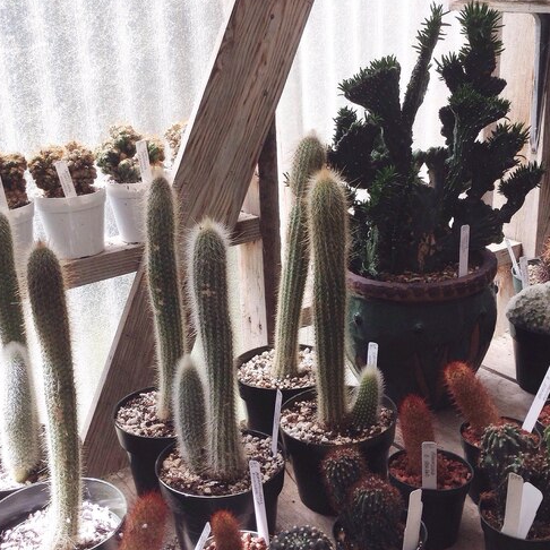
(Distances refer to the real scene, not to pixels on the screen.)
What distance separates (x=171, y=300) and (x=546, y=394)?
0.69 metres

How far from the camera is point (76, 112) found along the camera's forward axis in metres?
1.83

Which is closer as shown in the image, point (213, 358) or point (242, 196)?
point (213, 358)

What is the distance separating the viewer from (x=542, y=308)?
1777 millimetres

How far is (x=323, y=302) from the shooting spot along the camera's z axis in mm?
1401

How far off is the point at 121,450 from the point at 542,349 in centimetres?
97

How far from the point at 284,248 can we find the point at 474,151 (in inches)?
17.4

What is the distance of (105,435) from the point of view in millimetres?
1757

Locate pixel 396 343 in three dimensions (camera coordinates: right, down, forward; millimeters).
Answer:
(248, 140, 1617)

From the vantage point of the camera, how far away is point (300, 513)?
4.87 feet

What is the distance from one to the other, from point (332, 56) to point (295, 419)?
118 centimetres

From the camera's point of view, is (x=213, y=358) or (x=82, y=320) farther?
(x=82, y=320)

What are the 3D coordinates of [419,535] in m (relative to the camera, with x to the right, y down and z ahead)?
(0.22, 0.40, 1.21)

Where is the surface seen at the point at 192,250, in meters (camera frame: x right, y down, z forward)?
(-0.13, -0.04, 1.29)

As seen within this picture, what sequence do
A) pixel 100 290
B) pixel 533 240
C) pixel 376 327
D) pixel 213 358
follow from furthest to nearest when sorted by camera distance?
1. pixel 533 240
2. pixel 100 290
3. pixel 376 327
4. pixel 213 358

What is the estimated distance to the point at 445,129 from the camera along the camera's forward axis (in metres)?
1.72

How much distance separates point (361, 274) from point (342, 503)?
57cm

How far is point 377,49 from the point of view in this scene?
235 centimetres

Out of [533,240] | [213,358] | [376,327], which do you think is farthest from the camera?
[533,240]

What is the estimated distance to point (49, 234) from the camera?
5.39 feet

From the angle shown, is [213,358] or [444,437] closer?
[213,358]

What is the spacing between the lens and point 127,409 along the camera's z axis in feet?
5.18

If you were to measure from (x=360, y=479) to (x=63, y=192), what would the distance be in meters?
0.83
